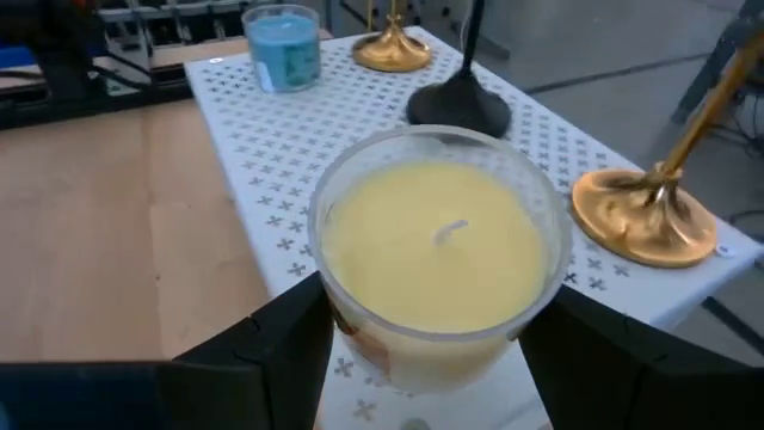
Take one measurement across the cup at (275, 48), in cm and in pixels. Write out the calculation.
Actual span ~ 4.6 cm
Opposite edges: (249, 49), (318, 47)
Apparent span = sqrt((318 - 249)**2 + (49 - 47)**2) = 69 px
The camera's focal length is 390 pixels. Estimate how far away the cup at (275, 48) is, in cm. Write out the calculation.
Depth = focal length * actual span / apparent span = 390 * 4.6 / 69 = 26.0 cm
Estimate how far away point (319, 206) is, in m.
0.082
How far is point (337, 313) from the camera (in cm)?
8.6
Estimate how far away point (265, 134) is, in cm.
23.5
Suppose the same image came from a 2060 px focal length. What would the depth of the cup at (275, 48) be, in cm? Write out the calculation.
Depth = focal length * actual span / apparent span = 2060 * 4.6 / 69 = 137.3 cm
